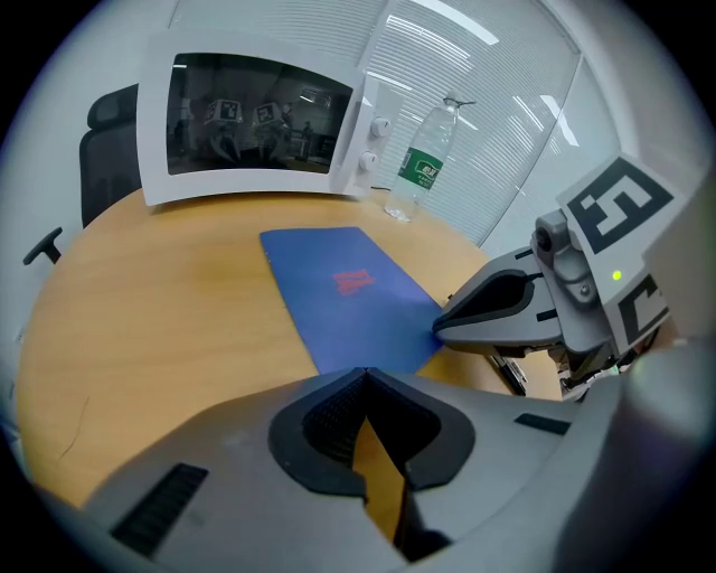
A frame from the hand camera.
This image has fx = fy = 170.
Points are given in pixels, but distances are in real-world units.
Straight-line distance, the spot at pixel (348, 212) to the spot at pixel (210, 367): 31.9 centimeters.
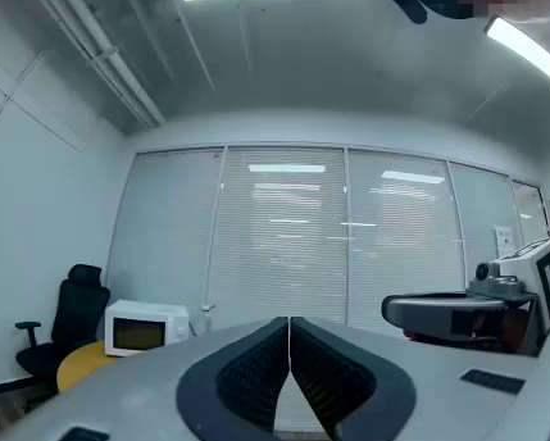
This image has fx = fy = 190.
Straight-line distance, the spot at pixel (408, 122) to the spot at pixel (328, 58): 108.4 centimeters.
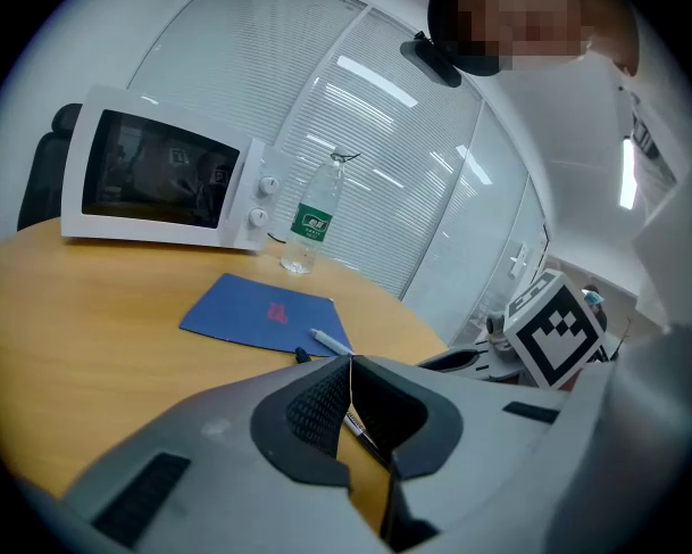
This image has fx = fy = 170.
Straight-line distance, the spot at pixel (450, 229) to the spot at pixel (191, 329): 141.7 centimeters.
